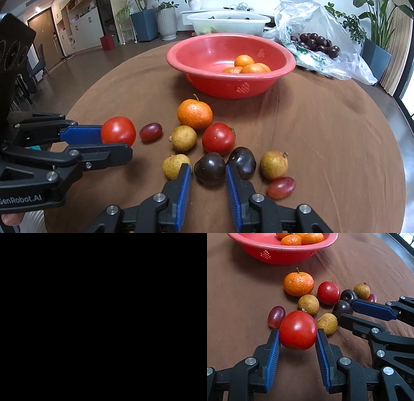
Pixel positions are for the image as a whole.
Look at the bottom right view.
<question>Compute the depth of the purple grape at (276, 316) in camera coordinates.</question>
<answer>160 millimetres</answer>
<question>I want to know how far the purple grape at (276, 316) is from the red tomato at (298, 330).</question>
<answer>59 millimetres</answer>
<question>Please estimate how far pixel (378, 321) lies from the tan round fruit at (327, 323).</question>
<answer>100 millimetres</answer>
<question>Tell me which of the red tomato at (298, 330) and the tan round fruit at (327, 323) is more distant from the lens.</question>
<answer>the tan round fruit</answer>
